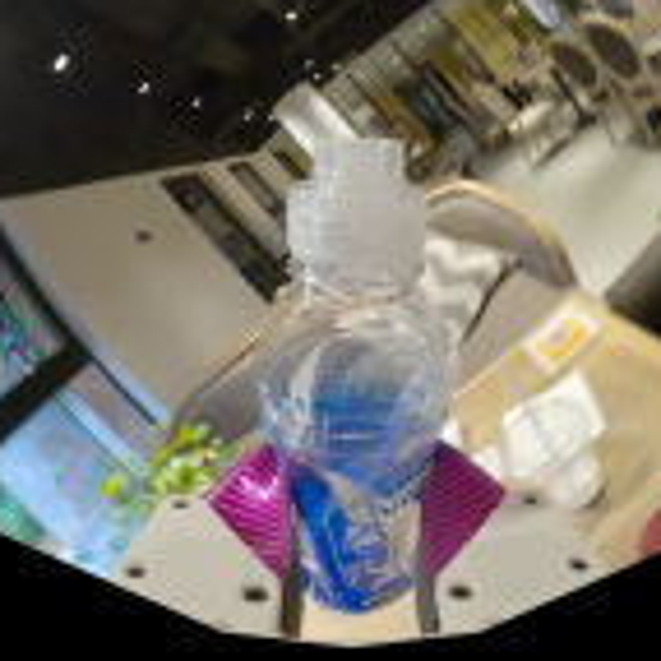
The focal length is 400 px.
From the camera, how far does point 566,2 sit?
3.50m

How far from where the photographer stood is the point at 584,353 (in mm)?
483

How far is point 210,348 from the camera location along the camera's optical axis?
2.75 metres

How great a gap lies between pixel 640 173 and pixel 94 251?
351.9 cm

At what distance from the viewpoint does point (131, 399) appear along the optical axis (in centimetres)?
201.1

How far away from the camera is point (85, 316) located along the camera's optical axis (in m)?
1.90

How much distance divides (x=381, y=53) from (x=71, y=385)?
18.976 feet

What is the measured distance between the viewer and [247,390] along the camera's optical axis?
1.74 metres

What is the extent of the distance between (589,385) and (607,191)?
232.3cm

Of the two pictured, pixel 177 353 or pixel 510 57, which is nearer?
pixel 177 353

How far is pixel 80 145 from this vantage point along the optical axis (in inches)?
101.09

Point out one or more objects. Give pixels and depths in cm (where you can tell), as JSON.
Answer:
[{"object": "clear plastic water bottle", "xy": [353, 390]}, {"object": "glass jug", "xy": [556, 446]}, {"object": "light wooden table", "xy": [621, 390], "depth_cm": 38.7}]

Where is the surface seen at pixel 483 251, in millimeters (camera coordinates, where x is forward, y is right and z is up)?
(1220, 491, 246)

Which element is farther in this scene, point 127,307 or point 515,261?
point 127,307

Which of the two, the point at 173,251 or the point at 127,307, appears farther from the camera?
the point at 173,251

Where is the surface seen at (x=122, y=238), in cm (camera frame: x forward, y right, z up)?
(257.8, -150.8, 61.8)

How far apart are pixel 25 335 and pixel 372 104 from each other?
539.4 centimetres

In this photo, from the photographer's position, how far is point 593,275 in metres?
1.67
